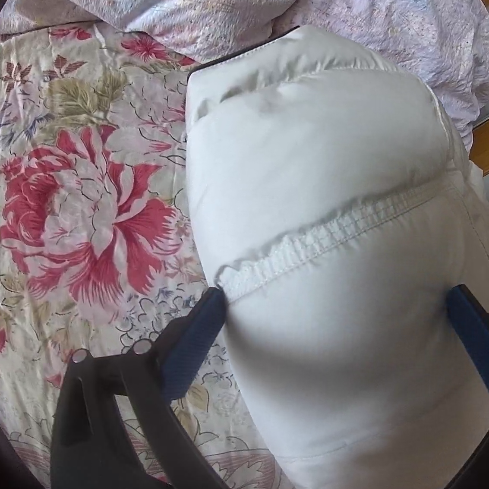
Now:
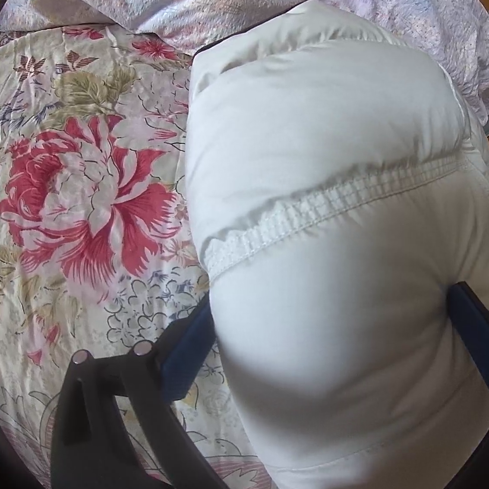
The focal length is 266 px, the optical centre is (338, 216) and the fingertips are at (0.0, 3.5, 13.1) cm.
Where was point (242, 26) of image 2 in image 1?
[235, 25]
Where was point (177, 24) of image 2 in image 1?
[167, 23]
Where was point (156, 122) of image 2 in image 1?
[150, 133]
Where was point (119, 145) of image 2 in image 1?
[115, 160]
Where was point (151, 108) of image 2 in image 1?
[144, 116]
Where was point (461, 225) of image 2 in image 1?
[449, 241]
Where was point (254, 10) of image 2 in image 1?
[248, 7]
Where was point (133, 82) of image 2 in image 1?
[124, 88]
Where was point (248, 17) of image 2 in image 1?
[242, 15]
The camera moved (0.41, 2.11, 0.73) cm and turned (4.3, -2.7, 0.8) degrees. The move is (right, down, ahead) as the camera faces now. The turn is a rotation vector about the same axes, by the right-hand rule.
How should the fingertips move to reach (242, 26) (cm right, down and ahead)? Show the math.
Same point in image 1: (235, 25)
Lens distortion: too large to triangulate
Depth ~ 19.2 cm
Right of the camera ~ -9.1 cm
Down from the camera ~ -18.0 cm
From the fingertips = (right, down, depth) - fingertips = (-9.1, -18.0, 19.2) - (0.0, 3.5, 13.1) = (-9.1, -21.5, 6.1) cm
If I closed now, would that point be between the fingertips? no
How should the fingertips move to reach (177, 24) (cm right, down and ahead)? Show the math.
Same point in image 1: (167, 23)
Lens distortion: too large to triangulate
Depth ~ 16.2 cm
Right of the camera ~ -14.9 cm
Down from the camera ~ -17.7 cm
From the fingertips = (right, down, depth) - fingertips = (-14.9, -17.7, 16.2) - (0.0, 3.5, 13.1) = (-14.9, -21.2, 3.1) cm
If I closed now, would that point be between the fingertips? no
